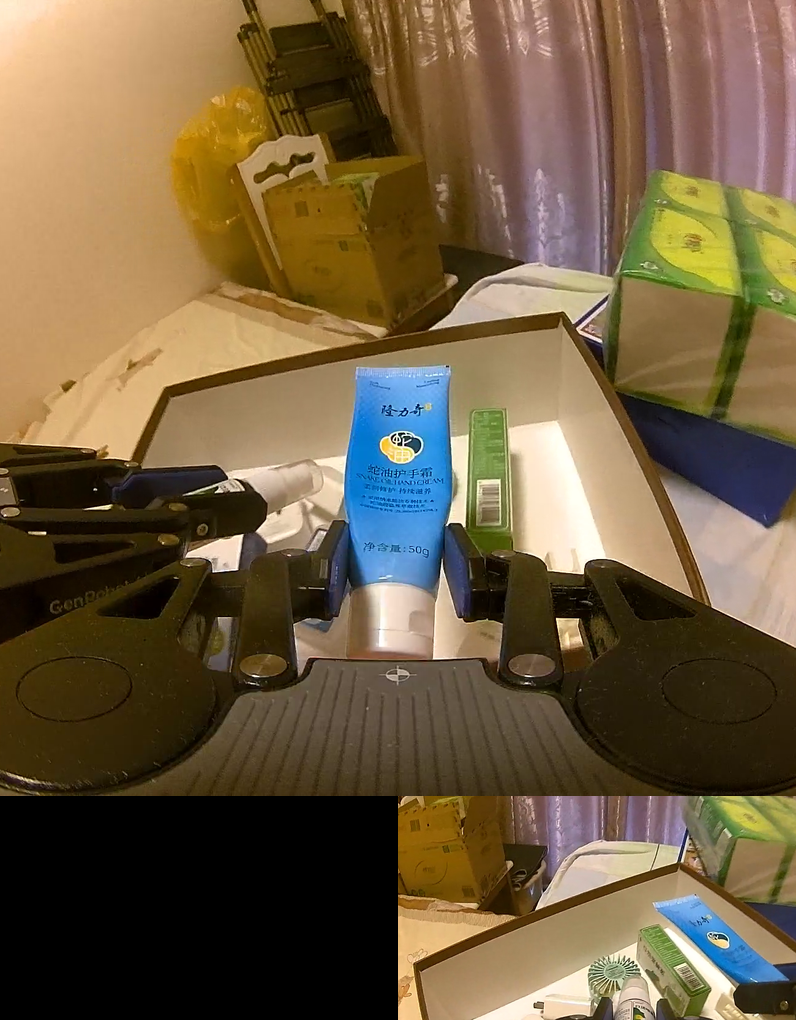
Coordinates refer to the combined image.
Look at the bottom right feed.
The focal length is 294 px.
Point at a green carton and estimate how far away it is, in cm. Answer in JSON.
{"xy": [670, 970], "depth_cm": 32.2}
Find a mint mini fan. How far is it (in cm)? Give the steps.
Position in the image: (614, 973)
Endpoints: (589, 990), (630, 958)
Size in pixels = √((630 − 589)² + (990 − 958)²) = 52 px
Actual size ≈ 6.5 cm
Distance from the camera = focal length × actual size / size in pixels = 294 × 6.5 / 52 = 36.8 cm
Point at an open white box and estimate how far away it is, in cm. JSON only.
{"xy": [549, 916], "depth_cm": 29.7}
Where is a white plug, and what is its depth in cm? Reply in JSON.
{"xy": [565, 1002], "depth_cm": 29.6}
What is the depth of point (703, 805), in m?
0.41
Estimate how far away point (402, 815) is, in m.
0.75
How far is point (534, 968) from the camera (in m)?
0.32
